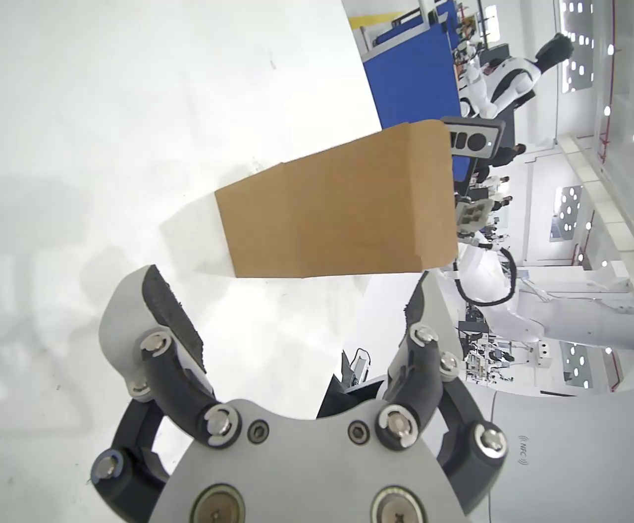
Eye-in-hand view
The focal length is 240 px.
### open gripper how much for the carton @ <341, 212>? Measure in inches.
Roughly 3.0 inches.

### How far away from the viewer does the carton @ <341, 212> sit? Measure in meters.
0.141 meters or so.

